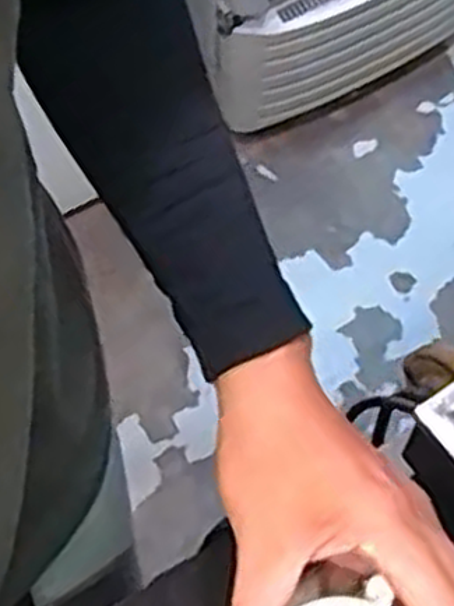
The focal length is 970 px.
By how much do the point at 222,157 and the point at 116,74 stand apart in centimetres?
6.3

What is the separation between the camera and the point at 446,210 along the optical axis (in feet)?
5.83

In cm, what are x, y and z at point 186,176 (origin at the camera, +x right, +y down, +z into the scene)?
(-1.9, -5.9, 45.0)

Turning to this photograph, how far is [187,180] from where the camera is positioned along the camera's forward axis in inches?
17.73

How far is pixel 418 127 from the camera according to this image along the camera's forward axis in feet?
6.05

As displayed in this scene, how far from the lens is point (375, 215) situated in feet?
5.78

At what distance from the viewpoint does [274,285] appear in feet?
1.50

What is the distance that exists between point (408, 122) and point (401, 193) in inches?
6.30

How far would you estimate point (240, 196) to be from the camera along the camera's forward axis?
458 mm

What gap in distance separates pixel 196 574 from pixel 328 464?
0.15 meters

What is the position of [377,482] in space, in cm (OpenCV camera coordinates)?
(6.1, 7.2, 40.4)

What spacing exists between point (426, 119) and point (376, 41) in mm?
194

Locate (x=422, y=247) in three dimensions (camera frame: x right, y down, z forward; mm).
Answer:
(346, -100, 1742)

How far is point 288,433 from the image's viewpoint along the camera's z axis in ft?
1.38

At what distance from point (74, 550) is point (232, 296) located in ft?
0.89

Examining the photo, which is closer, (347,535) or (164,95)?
(347,535)

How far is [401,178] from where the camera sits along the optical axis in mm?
1788

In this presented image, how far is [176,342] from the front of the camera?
160.0 cm

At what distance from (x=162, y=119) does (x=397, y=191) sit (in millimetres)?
1377
